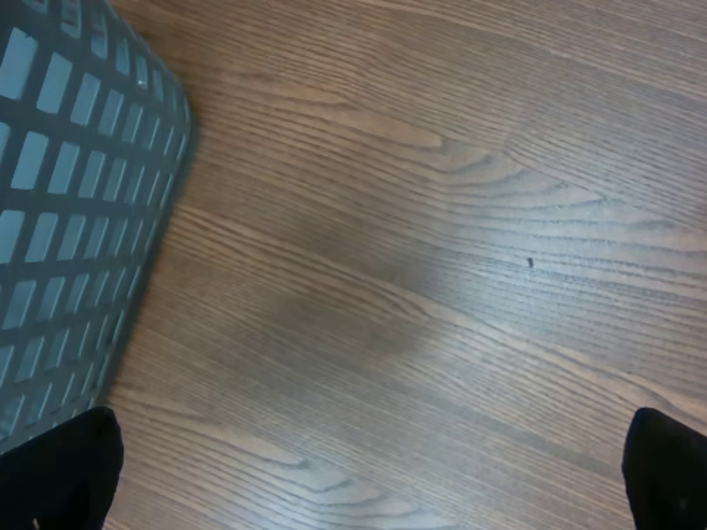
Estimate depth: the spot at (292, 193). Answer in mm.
395 mm
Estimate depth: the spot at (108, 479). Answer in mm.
94 mm
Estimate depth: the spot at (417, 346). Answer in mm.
383 mm
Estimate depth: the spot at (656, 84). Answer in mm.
355 mm
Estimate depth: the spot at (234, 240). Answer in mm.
402 mm
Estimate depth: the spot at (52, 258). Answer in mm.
267 mm
